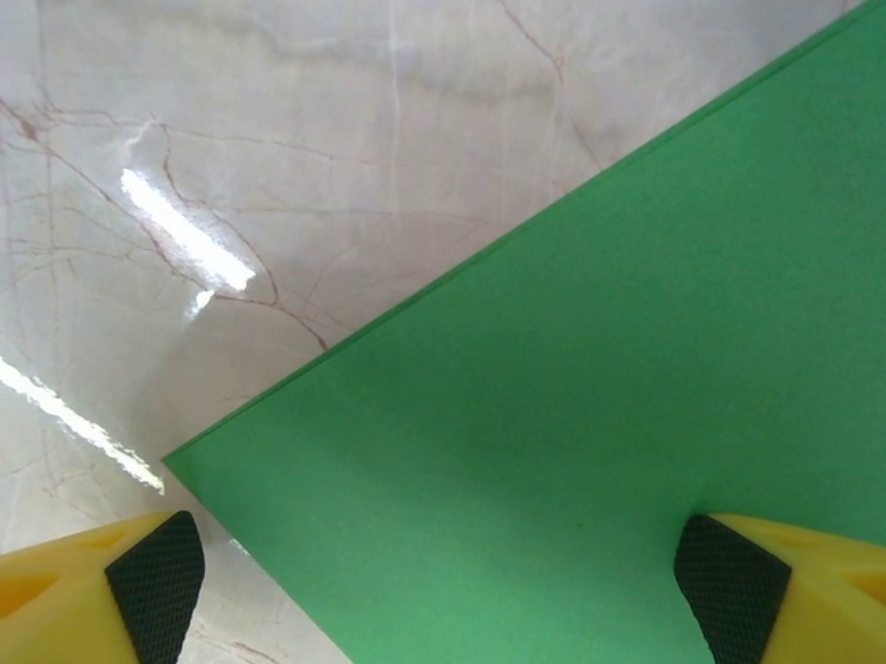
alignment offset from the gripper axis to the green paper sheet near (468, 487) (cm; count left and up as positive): [0, 1]
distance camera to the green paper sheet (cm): 9
